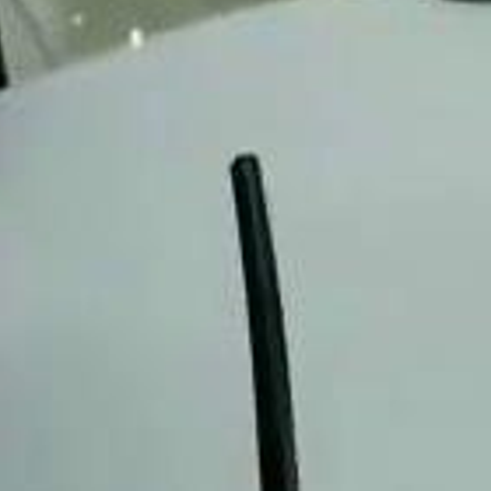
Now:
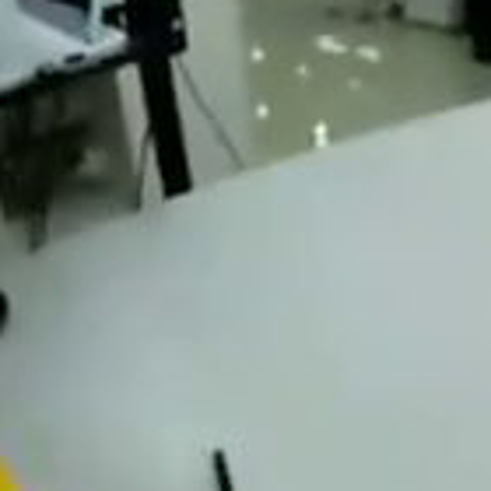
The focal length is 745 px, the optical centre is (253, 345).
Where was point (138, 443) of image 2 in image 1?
out of view
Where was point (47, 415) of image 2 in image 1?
out of view
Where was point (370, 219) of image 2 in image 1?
[175, 106]
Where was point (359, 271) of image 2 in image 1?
[164, 153]
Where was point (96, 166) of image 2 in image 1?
out of view
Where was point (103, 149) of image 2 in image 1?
out of view
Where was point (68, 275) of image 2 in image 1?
out of view
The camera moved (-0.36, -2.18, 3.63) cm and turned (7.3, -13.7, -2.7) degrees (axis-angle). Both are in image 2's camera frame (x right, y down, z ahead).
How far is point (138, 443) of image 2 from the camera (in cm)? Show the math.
Match in image 1: out of view, so can't triangulate
Depth by eye ≈ 39.4 cm
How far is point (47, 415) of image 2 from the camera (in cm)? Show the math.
Match in image 1: out of view, so can't triangulate
Depth by eye ≈ 42.1 cm
